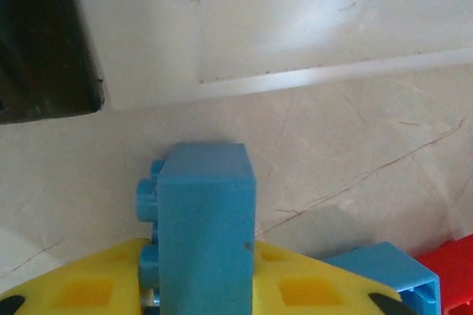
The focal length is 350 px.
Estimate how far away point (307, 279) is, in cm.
7.0
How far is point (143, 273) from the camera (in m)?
0.07
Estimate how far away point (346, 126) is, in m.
0.10
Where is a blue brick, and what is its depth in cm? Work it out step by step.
Location: (206, 179)
Endpoints: (158, 240), (253, 240)
Span in pixels = 253 - 158 = 95 px
Physical span ~ 1.9 cm
Distance from the camera = focal length * physical span / span in pixels = 350 * 1.9 / 95 = 7.0 cm
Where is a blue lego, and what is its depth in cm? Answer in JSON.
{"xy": [381, 262], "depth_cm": 10.0}
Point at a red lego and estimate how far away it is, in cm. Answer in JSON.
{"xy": [456, 262], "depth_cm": 10.5}
